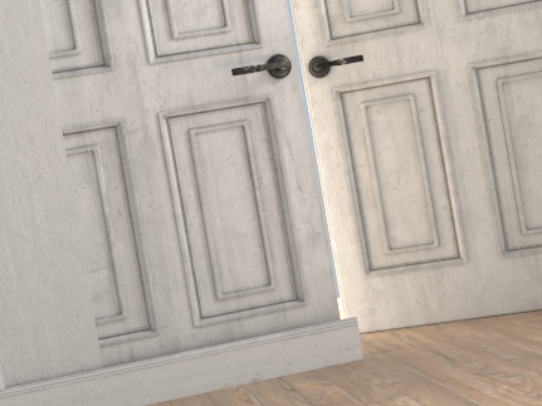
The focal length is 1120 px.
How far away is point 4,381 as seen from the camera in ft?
11.3

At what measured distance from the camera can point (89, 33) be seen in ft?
11.6

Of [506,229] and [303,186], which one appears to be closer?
[303,186]

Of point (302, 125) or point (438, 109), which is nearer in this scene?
point (302, 125)

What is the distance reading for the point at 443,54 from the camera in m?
3.95

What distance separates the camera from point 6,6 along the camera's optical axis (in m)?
3.43

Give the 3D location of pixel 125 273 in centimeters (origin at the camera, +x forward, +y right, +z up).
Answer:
(356, -47, -22)

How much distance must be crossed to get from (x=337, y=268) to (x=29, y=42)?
55.8 inches

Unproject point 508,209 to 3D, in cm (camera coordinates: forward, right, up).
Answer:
(398, 84, -2)

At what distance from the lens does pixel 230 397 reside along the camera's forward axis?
342cm

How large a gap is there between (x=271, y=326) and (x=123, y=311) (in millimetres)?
479

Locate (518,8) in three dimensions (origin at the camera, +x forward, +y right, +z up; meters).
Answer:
(3.89, 0.87, 0.68)

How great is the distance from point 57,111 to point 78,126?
82 mm

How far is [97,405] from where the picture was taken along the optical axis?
3.49m

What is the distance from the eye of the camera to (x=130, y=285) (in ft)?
11.7

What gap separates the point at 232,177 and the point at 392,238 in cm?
75

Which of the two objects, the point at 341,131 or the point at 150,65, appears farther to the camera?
the point at 341,131

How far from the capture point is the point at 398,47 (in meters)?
3.98

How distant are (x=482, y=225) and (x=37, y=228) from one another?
1.57 m

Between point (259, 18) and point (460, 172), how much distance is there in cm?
94

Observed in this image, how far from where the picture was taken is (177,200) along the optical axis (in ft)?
11.8
